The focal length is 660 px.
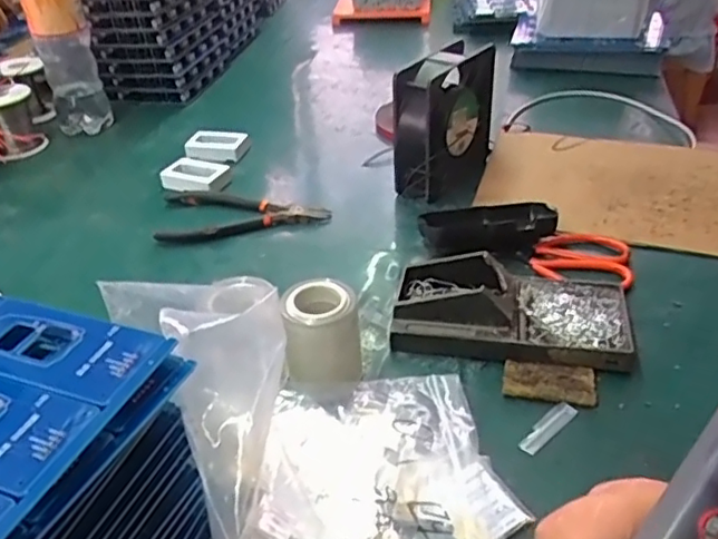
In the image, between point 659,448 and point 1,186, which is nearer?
point 659,448

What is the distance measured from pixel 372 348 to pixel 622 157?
12.95 inches

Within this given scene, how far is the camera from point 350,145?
28.68 inches

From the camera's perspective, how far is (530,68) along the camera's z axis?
2.947ft

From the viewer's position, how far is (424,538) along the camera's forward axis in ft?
1.067

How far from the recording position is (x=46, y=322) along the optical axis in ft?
0.947

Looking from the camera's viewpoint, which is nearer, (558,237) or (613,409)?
(613,409)

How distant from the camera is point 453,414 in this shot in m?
0.390

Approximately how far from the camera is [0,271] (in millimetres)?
560

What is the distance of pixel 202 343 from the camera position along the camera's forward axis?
0.989 ft

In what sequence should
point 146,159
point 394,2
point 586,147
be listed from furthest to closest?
point 394,2 → point 146,159 → point 586,147

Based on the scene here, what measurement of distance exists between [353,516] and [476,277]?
0.211 metres

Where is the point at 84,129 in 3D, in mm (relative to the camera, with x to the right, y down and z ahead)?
(-327, -167, 790)

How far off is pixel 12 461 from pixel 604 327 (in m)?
0.366

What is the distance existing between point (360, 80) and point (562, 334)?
0.555 m

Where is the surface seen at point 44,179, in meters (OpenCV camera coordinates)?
(-0.334, -0.095, 0.704)

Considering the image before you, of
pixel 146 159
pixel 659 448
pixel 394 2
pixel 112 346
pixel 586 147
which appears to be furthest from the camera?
pixel 394 2

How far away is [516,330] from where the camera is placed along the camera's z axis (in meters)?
0.447

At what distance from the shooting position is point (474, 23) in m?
1.050

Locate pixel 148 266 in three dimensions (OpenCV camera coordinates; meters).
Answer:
(-0.173, -0.002, 0.546)

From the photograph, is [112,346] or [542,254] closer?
[112,346]

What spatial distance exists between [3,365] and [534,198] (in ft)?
1.450

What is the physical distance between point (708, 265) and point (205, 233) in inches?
16.20
